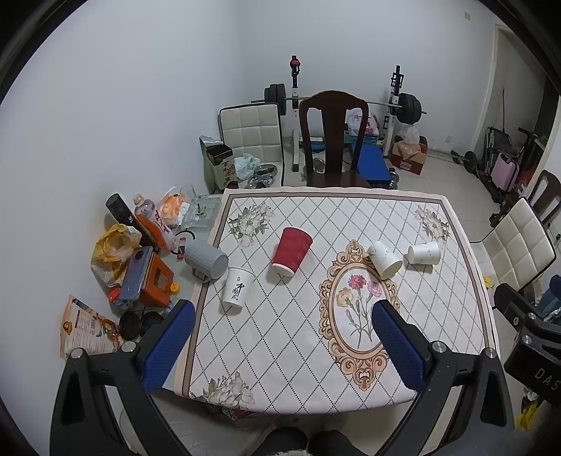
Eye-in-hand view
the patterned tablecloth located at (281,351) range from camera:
45.1 cm
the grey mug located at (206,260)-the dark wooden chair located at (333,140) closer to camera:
The grey mug
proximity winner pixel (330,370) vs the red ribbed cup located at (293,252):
Pixel (330,370)
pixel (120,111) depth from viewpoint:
45.7 cm
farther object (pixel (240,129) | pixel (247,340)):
Pixel (240,129)
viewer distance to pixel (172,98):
72.0 cm
